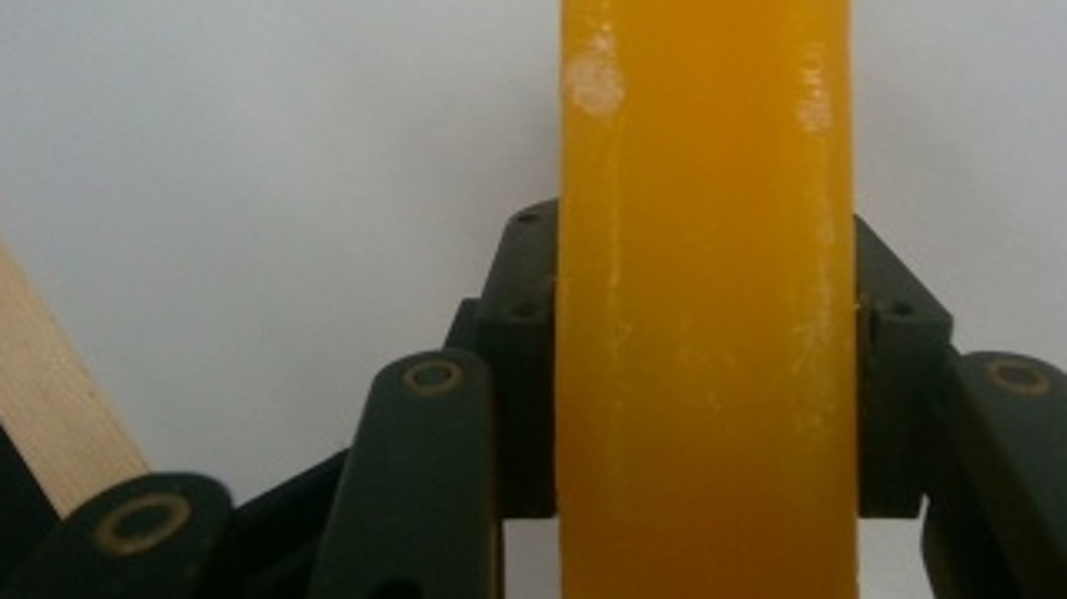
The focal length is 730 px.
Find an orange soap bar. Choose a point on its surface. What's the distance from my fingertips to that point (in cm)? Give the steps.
Where the fingertips would meet: pixel (675, 259), depth ≈ 11.2 cm
Orange soap bar: pixel (704, 336), depth ≈ 6.9 cm
Forward = object depth - fingertip depth = 6.9 - 11.2 = -4.3 cm
Right of the fingertips ≈ -0.1 cm
Down from the fingertips ≈ 0.5 cm
Total distance = √(forward² + right² + down²) = √((-4.3)² + (-0.1)² + 0.5²) = 4.3 cm
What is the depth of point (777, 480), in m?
0.068
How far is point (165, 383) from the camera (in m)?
0.166
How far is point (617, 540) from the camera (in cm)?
6.9
